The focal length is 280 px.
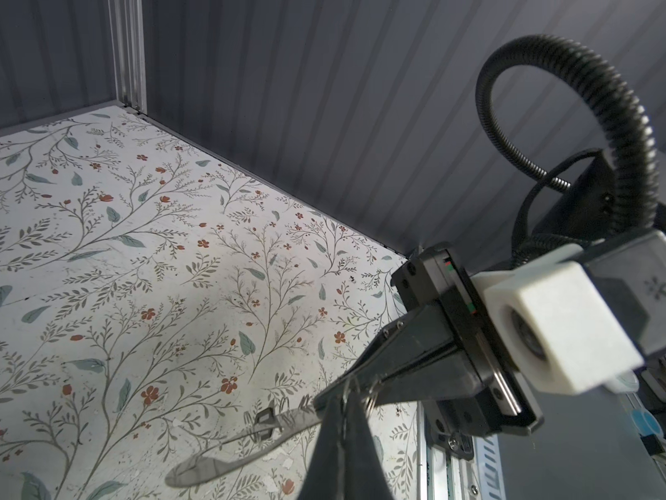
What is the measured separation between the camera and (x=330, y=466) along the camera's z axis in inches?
2.56

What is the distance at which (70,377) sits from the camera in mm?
279

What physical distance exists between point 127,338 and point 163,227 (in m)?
0.17

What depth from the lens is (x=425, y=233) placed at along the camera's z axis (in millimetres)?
661

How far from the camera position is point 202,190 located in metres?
0.52

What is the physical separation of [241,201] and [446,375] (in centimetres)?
48.6

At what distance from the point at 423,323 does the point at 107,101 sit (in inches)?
30.44

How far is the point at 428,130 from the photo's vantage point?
0.53 metres

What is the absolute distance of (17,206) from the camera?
1.212ft

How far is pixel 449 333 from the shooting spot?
0.14 meters

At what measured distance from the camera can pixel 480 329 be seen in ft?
0.48

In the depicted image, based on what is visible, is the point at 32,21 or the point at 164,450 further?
the point at 32,21

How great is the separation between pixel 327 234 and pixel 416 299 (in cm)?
40.2

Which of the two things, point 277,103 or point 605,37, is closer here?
point 605,37

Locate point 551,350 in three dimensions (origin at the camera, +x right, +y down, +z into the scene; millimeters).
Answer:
(62, 27, 77)

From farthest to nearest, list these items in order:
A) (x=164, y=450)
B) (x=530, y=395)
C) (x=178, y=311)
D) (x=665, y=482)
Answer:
(x=665, y=482) → (x=178, y=311) → (x=164, y=450) → (x=530, y=395)

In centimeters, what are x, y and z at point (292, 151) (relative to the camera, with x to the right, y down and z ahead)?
(-8.9, -20.5, 62.9)
